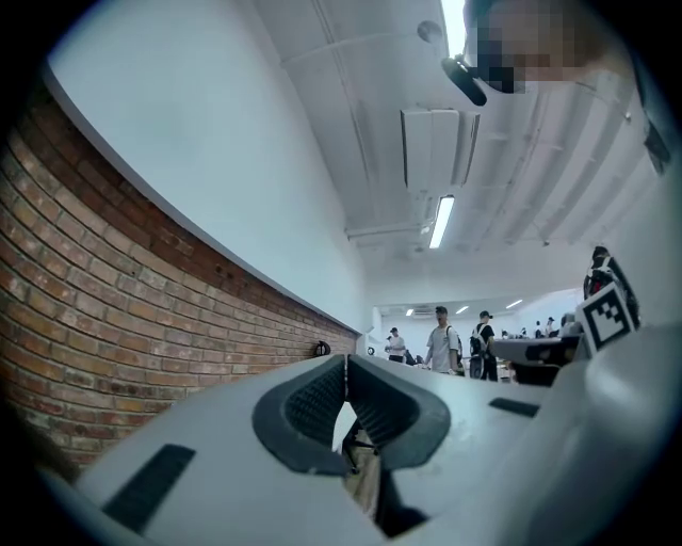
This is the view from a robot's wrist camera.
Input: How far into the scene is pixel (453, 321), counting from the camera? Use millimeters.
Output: Approximately 4276 millimeters.
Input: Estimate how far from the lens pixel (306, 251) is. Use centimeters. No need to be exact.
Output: Around 128 centimeters.
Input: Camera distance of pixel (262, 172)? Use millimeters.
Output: About 789 millimeters.
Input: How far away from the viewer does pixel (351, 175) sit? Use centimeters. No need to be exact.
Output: It's 196 centimeters away.
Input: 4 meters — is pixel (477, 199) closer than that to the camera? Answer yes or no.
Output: yes
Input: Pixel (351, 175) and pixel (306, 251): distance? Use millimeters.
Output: Roughly 1398 millimeters in a straight line.
